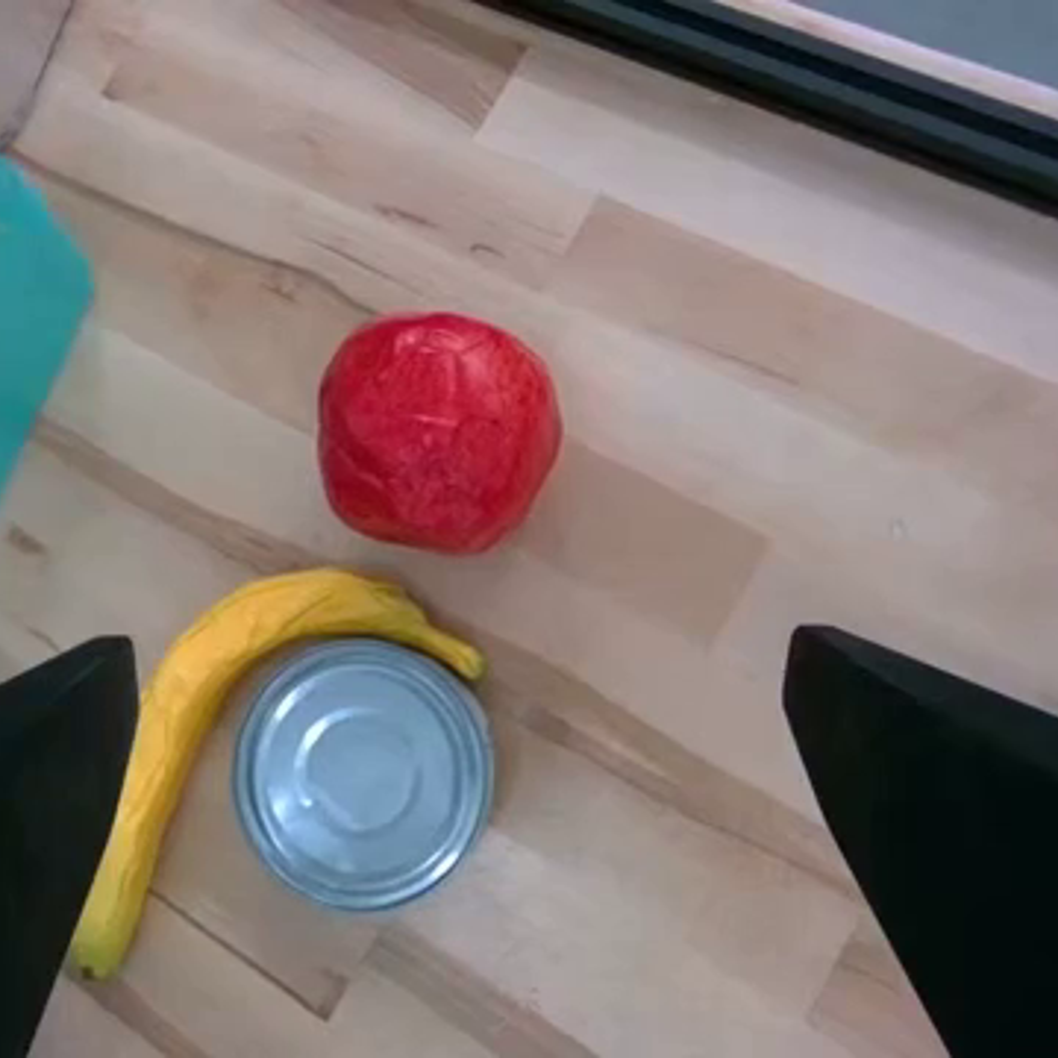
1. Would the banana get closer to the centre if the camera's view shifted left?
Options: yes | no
yes
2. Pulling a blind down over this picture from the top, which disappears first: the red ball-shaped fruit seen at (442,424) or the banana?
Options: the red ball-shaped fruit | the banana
the red ball-shaped fruit
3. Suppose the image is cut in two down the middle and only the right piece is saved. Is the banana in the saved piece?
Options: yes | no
no
